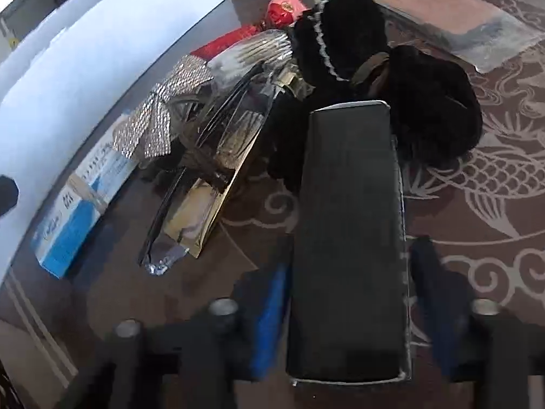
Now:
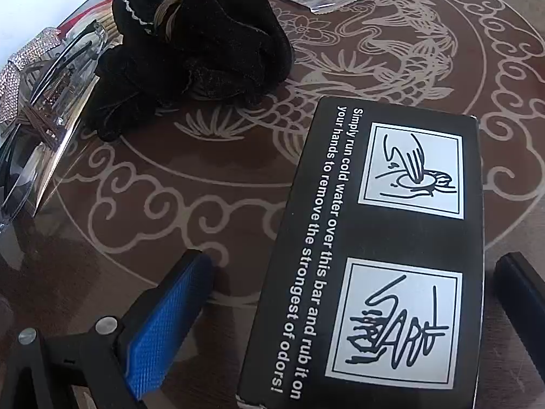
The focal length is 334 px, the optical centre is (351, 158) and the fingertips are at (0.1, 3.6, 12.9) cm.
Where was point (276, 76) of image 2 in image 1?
[468, 143]
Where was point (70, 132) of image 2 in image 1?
[236, 174]
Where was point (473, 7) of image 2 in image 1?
out of view
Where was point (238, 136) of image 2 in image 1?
[433, 195]
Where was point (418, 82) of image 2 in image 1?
out of view
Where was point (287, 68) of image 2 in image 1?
[477, 137]
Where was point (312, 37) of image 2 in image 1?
[478, 95]
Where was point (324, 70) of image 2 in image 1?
[496, 132]
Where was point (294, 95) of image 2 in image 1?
[476, 157]
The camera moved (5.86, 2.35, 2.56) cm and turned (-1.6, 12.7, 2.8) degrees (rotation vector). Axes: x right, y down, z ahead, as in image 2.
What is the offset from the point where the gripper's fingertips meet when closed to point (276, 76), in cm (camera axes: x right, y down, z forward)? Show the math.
Same point in image 1: (468, 143)
Lens distortion: too large to triangulate
Depth ≈ 15.1 cm
Right of the camera ≈ -3.6 cm
Down from the camera ≈ -3.8 cm
Offset = (right, down, depth) − fingertips = (-3.6, -3.8, 15.1) − (0.1, 3.6, 12.9) = (-3.7, -7.4, 2.2) cm
Between the fingers? no
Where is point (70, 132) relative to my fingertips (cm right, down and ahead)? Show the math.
Same point in image 1: (236, 174)
Lens distortion: too large to triangulate
Depth ≈ 14.4 cm
Right of the camera ≈ -16.7 cm
Down from the camera ≈ -1.5 cm
Offset = (right, down, depth) − fingertips = (-16.7, -1.5, 14.4) − (0.1, 3.6, 12.9) = (-16.8, -5.1, 1.5) cm
Between the fingers? no
